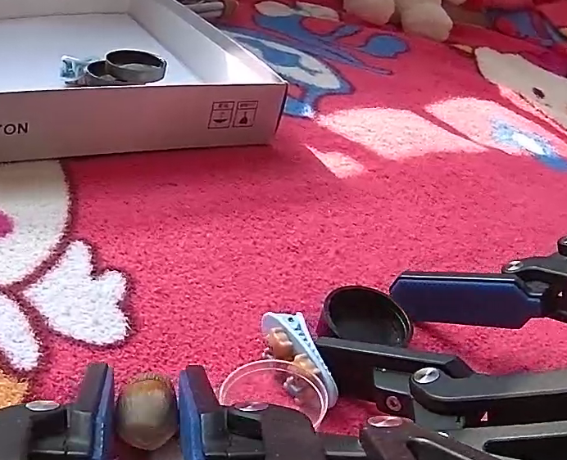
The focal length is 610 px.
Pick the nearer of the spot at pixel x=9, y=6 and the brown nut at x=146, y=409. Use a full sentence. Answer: Of the spot at pixel x=9, y=6 and the brown nut at x=146, y=409, the one in front from the camera's view is the brown nut at x=146, y=409.
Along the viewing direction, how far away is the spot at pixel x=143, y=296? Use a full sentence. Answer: Looking through the camera, the spot at pixel x=143, y=296 is about 0.205 m away.
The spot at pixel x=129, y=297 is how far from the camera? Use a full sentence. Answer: The range from the camera to the spot at pixel x=129, y=297 is 0.202 m.
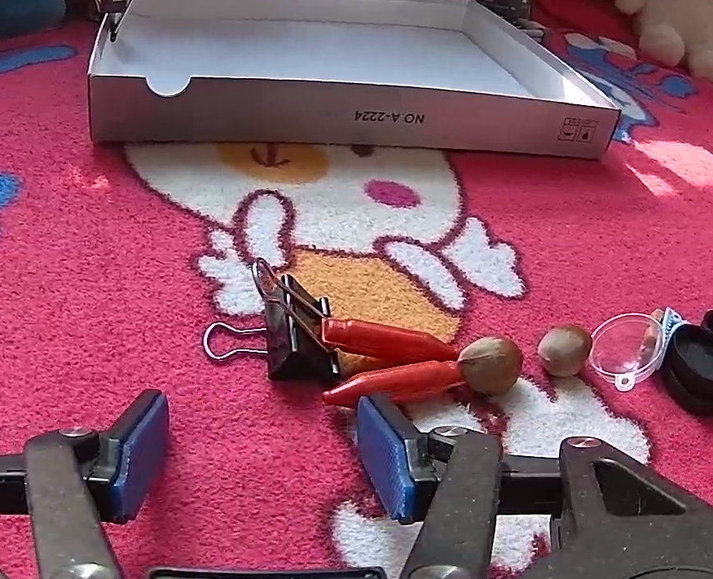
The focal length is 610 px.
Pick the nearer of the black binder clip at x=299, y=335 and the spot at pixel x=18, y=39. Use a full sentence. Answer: Of the black binder clip at x=299, y=335 and the spot at pixel x=18, y=39, the one in front from the camera's view is the black binder clip at x=299, y=335.
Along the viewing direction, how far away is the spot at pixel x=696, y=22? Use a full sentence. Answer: Looking through the camera, the spot at pixel x=696, y=22 is about 0.566 m away.
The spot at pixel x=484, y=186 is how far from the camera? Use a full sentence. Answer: The range from the camera to the spot at pixel x=484, y=186 is 0.302 m.
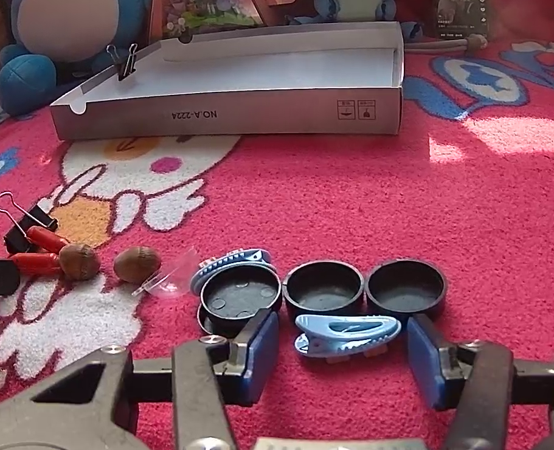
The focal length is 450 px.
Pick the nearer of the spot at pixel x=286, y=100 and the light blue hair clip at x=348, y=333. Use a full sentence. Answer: Of the spot at pixel x=286, y=100 and the light blue hair clip at x=348, y=333, the one in front from the camera's view is the light blue hair clip at x=348, y=333.
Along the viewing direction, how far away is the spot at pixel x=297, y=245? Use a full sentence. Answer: Looking through the camera, the spot at pixel x=297, y=245 is about 0.226 m away.
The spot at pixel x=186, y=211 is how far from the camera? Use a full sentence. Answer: The range from the camera to the spot at pixel x=186, y=211 is 0.262 m.
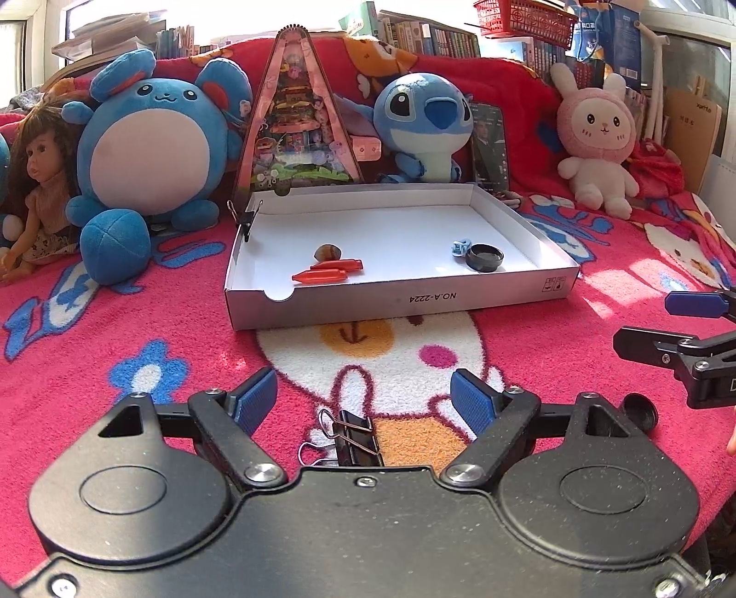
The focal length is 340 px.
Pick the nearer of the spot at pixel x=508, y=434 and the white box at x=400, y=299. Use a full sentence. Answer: Of the spot at pixel x=508, y=434 and the white box at x=400, y=299, the one in front from the camera's view is the spot at pixel x=508, y=434.
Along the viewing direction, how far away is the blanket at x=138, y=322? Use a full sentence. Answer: Looking through the camera, the blanket at x=138, y=322 is about 0.234 m away.
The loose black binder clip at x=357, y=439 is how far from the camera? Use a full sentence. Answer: The range from the camera to the loose black binder clip at x=357, y=439 is 0.161 m.
